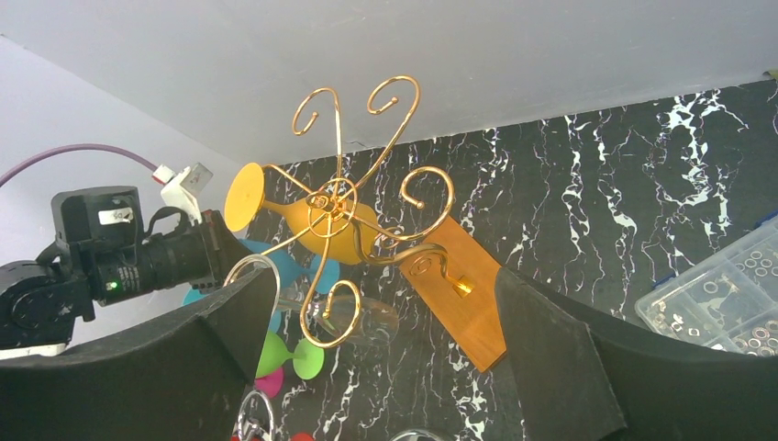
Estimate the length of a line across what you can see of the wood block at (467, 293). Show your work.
True span: about 11.3 cm
Edge pixels: (438, 317), (498, 269)
Apparent span = sqrt((498 - 438)^2 + (317 - 269)^2) = 77 px
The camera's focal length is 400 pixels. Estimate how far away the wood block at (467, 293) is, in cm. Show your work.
Depth = focal length * true span / apparent span = 400 * 11.3 / 77 = 58.7 cm
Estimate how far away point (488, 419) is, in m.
0.52
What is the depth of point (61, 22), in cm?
60.5
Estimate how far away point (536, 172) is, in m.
0.60
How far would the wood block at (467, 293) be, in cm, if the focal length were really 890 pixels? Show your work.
Depth = focal length * true span / apparent span = 890 * 11.3 / 77 = 130.6 cm
